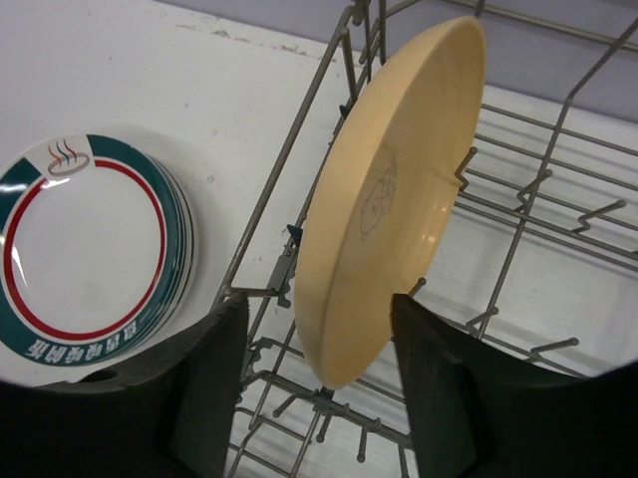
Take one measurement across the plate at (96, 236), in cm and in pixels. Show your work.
True size ≈ 19.0 cm
Edges: (97, 135), (97, 360)
Size in pixels = 360 − 135 = 225 px
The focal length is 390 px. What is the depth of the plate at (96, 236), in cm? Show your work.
Distance from the camera = focal length × true size ÷ size in pixels = 390 × 19.0 ÷ 225 = 32.9 cm
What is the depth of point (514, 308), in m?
0.311
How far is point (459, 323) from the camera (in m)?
0.312
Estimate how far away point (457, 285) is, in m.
0.318
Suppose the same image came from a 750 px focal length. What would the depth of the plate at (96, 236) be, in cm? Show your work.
Distance from the camera = focal length × true size ÷ size in pixels = 750 × 19.0 ÷ 225 = 63.3 cm
